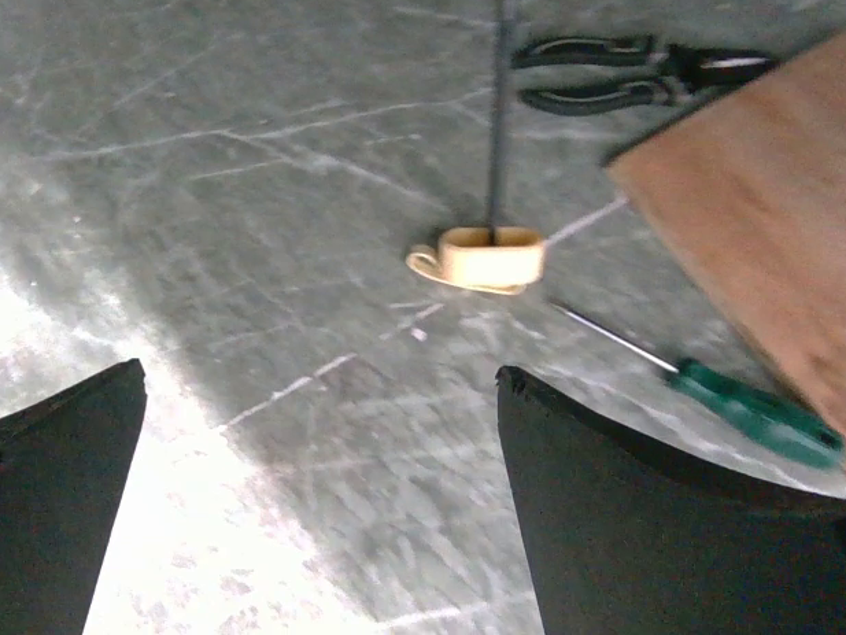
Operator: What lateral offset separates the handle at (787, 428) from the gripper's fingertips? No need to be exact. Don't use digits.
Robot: Twenty-three centimetres right
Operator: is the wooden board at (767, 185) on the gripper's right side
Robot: Yes
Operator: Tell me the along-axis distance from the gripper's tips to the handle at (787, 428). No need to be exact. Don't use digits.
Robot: Six centimetres
